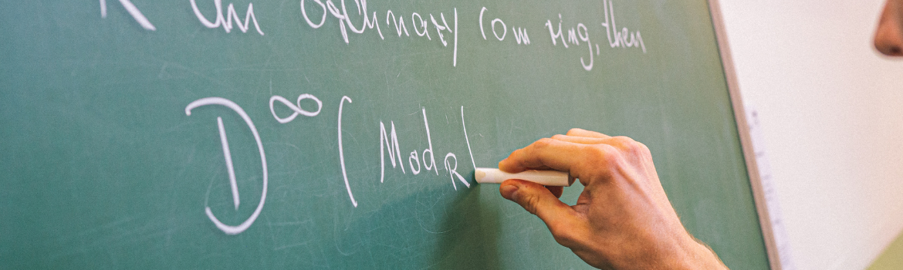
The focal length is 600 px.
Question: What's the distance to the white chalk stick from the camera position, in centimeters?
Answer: 41.0

